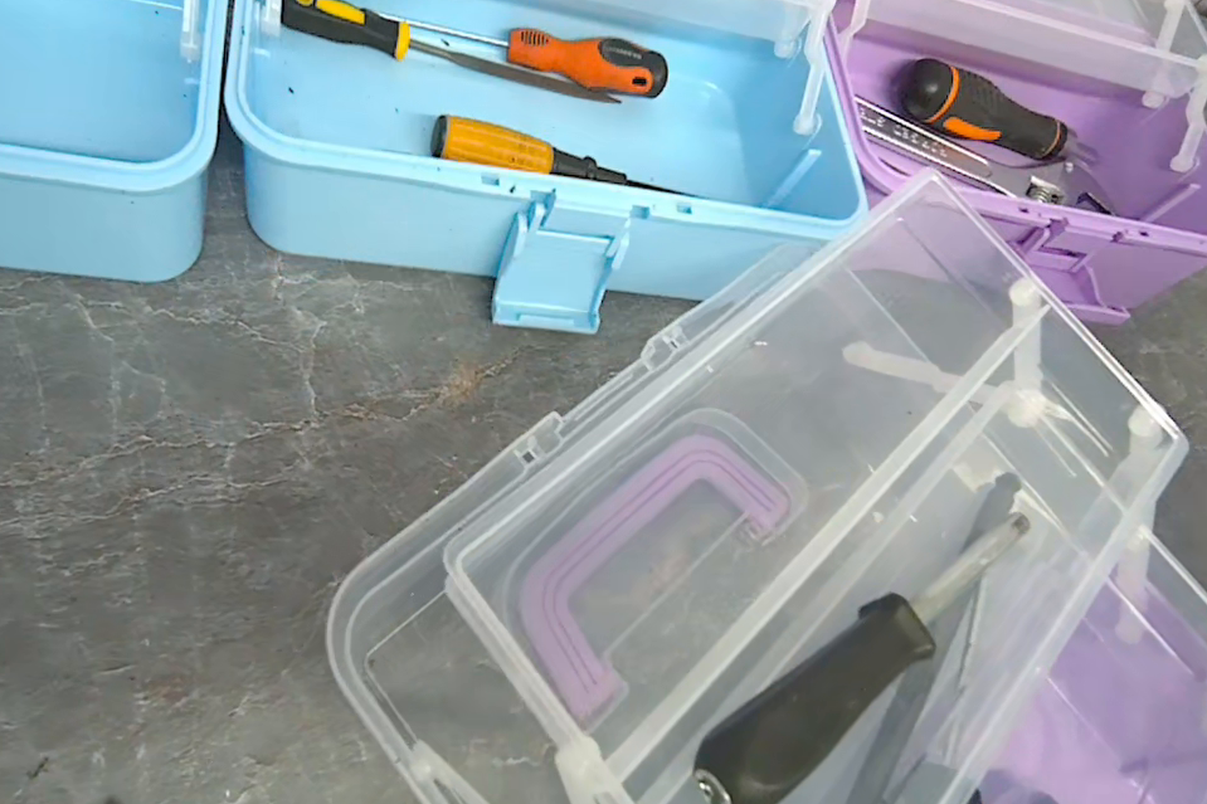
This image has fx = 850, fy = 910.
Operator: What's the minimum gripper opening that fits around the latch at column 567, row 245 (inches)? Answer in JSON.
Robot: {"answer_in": 2}
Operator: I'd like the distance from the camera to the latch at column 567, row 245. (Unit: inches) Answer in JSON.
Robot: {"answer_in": 13}
